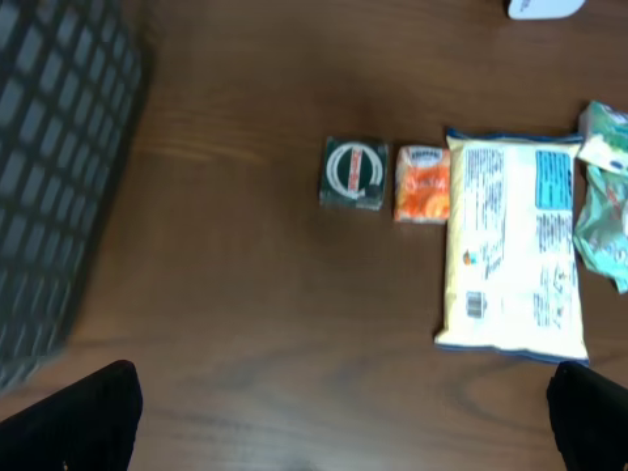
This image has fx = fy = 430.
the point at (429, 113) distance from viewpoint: 46.0 cm.
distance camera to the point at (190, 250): 43.2 cm.
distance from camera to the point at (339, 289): 42.1 cm.
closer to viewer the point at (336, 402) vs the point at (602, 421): The point at (602, 421).
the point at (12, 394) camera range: 40.6 cm.
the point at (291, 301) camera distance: 42.0 cm.
